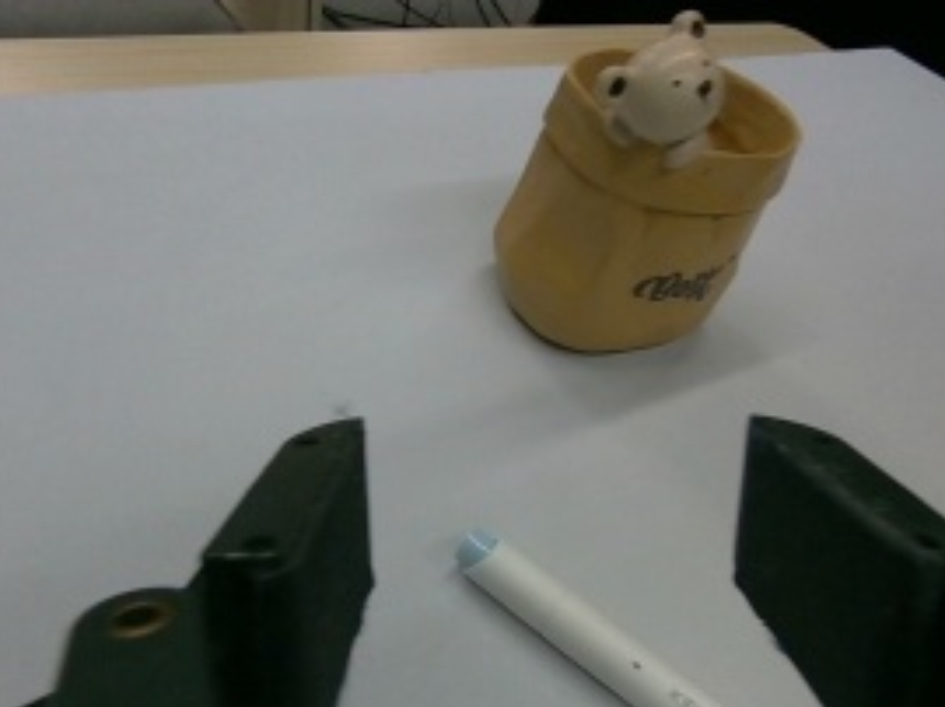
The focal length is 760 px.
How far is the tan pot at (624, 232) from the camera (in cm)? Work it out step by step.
Physical span ≈ 7.3 cm
Opposite edges: (530, 158), (738, 249)
Span in the image = sqrt((738 - 530)^2 + (249 - 158)^2) = 227 px
Distance from the camera = focal length * physical span / span in the image = 760 * 7.3 / 227 = 24.4 cm
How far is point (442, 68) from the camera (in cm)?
43.7
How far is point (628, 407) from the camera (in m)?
0.249
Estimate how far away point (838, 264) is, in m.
0.342
